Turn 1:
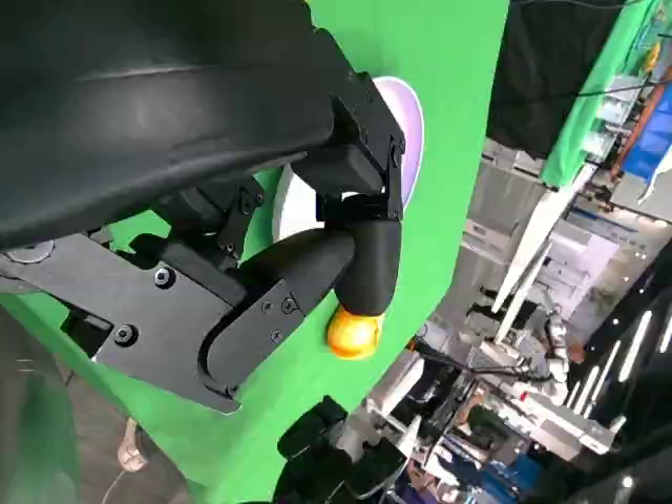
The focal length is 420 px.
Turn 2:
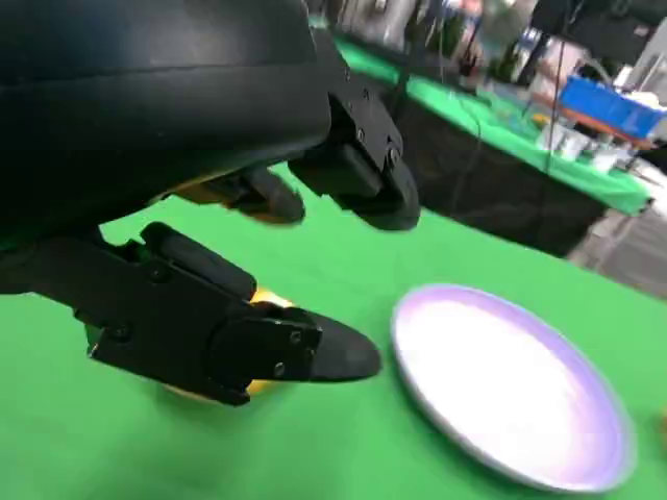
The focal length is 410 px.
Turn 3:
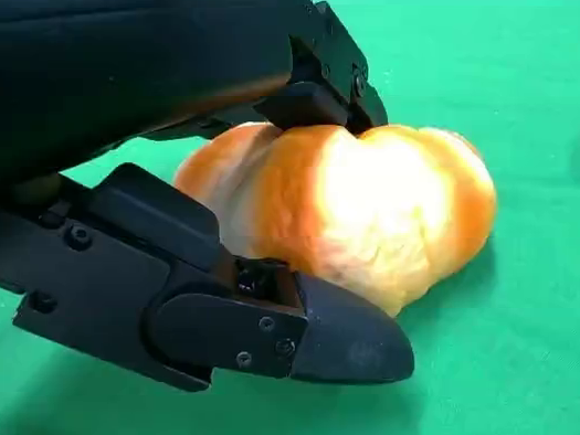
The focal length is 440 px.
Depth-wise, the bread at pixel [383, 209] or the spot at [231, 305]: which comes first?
The spot at [231, 305]

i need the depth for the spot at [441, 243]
0.11 m

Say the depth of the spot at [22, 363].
0.13 m

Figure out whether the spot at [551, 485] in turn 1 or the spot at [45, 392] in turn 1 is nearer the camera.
The spot at [45, 392] in turn 1

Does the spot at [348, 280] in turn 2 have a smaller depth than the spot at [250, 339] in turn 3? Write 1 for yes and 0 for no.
0

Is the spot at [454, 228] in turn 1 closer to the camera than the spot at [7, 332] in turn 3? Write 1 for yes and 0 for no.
0

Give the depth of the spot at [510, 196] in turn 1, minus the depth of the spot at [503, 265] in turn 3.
1.20 m

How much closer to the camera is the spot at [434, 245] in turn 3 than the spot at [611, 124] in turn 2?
0.89 m

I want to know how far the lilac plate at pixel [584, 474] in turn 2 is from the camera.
0.28 m

